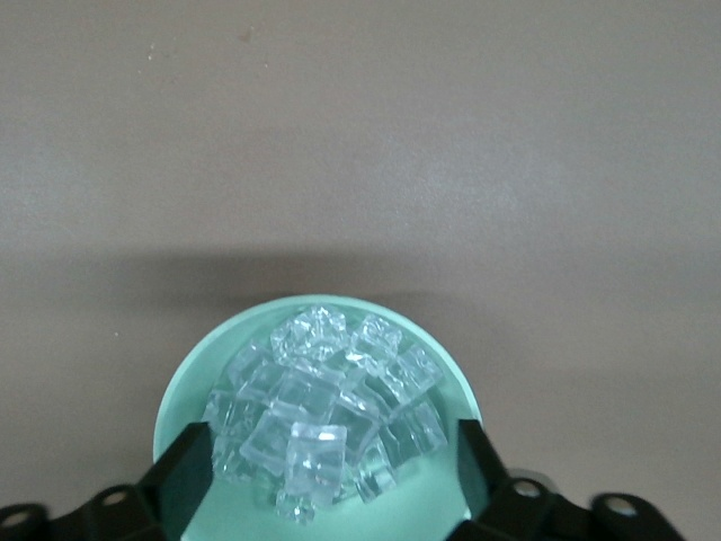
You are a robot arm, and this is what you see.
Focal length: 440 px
How far into the scene is the ice near x=322, y=424, counting from the camera? [centimeters] Format: JSON -> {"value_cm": 19.9}
For this image, determine the depth of the bowl near x=185, y=383. [centimeters] Format: JSON -> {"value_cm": 18.6}
How far is pixel x=16, y=210 from me, looking through this camera? [centimeters] Format: JSON -> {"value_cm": 21.8}
What's the spatial distance between the ice near x=322, y=424 and the bowl near x=185, y=383? [centimeters] Format: JSON -> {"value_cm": 6.3}
Tell me the distance from the camera to pixel x=586, y=85. [centimeters] Format: JSON -> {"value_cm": 21.2}
Does pixel x=83, y=472 fall at a range of less than 11 cm from the camera? Format: JSON -> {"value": false}
i need the depth for pixel x=336, y=395
[centimeters] Format: JSON -> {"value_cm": 19.7}
